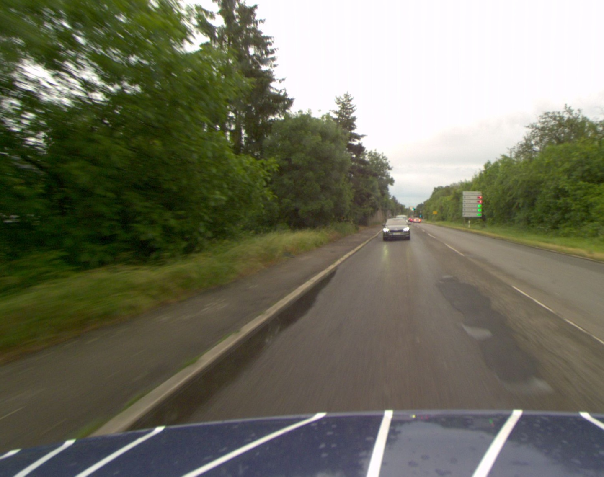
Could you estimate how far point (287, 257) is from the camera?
12.4 m

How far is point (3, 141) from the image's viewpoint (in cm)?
902

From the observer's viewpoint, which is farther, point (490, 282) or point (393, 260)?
point (393, 260)

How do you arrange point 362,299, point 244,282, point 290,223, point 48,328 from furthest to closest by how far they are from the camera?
point 290,223 > point 244,282 > point 362,299 > point 48,328

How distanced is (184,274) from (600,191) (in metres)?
21.2

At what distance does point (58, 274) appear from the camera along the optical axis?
8.14 meters

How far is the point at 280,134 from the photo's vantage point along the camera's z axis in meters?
21.6

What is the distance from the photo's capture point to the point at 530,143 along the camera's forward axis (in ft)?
98.6

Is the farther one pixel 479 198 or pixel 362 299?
pixel 479 198

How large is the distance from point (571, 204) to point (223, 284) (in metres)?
20.4

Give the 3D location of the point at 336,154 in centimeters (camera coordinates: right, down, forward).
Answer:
(210, -474, 2138)

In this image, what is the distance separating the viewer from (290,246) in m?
15.1

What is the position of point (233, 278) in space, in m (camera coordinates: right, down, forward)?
(-1.53, 0.95, 9.91)

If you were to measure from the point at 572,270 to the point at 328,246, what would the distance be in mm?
12427

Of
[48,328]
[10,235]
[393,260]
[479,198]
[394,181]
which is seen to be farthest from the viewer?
[394,181]

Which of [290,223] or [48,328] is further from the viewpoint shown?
[290,223]

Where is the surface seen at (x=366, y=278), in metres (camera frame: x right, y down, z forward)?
(1.81, 1.09, 10.22)

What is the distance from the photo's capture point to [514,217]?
35.5 m

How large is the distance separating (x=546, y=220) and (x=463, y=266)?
19818 millimetres

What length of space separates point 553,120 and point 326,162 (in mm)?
21750

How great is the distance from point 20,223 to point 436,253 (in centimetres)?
1208

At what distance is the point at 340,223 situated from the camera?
95.4 ft

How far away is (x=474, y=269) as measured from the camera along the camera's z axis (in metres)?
9.94
